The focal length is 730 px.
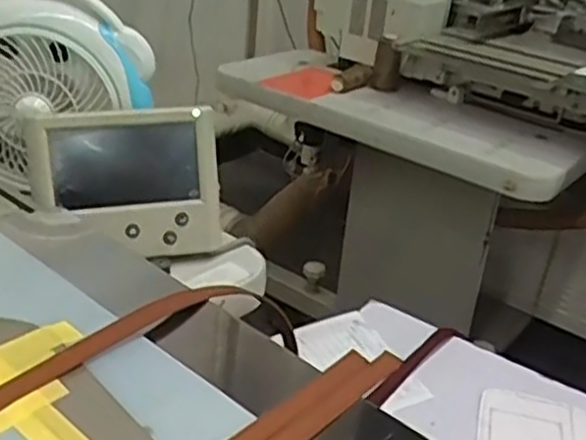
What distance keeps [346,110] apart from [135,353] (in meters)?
0.992

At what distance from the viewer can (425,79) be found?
1.524m

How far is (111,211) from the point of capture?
31.51 inches

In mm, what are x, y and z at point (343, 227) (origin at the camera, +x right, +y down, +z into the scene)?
(127, 19, 1835)

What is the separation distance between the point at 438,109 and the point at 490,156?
0.888 ft

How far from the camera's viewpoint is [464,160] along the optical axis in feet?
4.087

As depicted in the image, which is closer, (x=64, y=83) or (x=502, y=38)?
(x=64, y=83)

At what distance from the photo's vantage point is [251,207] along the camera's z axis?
286.1 cm

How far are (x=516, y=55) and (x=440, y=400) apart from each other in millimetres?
802

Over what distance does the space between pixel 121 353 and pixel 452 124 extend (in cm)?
103.4

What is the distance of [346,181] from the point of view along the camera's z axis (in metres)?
1.645

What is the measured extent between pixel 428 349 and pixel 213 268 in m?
0.421

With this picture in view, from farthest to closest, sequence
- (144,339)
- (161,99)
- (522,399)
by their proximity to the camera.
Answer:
(161,99), (522,399), (144,339)

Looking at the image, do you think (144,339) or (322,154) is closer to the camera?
(144,339)

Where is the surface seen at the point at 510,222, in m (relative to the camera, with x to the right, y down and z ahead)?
(0.500, 0.006, 1.649)

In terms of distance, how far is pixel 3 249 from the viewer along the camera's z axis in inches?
23.82

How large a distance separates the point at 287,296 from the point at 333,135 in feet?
2.029

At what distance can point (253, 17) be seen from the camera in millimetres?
2763

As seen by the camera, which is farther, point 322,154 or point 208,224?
point 322,154

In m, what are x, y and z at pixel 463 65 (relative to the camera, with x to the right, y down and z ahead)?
(0.353, -0.320, 1.492)

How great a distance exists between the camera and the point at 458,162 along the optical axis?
1.254m

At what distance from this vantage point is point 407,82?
5.058ft

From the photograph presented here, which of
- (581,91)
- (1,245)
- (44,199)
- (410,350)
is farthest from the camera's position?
(581,91)
